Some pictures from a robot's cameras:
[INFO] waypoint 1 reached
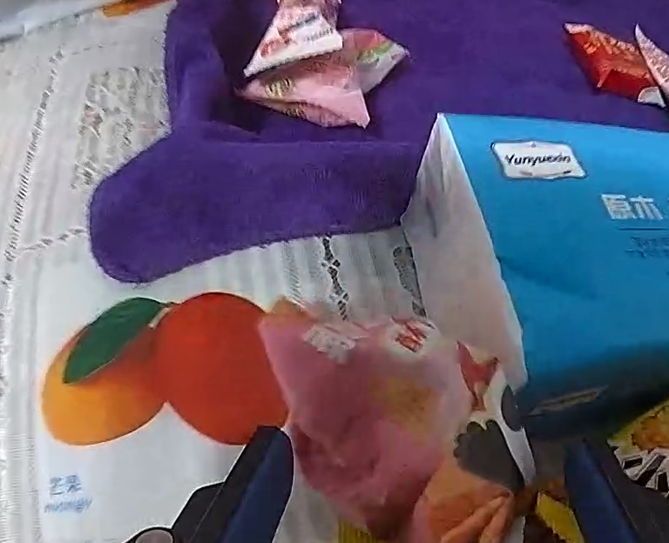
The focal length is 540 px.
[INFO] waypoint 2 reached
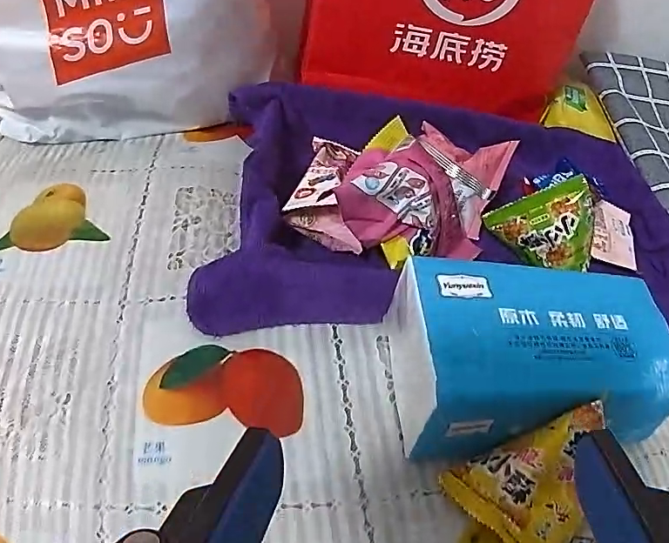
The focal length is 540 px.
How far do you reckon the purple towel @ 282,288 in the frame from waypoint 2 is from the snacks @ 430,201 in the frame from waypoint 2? around 9.3 cm
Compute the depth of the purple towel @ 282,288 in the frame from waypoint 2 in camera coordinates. around 28.1 cm
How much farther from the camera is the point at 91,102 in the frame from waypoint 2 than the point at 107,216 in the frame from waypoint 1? 19.3 cm
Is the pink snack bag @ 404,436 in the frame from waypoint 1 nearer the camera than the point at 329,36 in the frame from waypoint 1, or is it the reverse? the pink snack bag @ 404,436 in the frame from waypoint 1
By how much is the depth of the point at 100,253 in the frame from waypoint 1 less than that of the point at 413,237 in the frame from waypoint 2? 13.1 cm
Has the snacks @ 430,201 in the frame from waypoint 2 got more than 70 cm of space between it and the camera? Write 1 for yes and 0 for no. 0
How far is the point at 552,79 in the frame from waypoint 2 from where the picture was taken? around 42.7 cm
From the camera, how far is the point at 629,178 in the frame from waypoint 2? around 42.9 cm
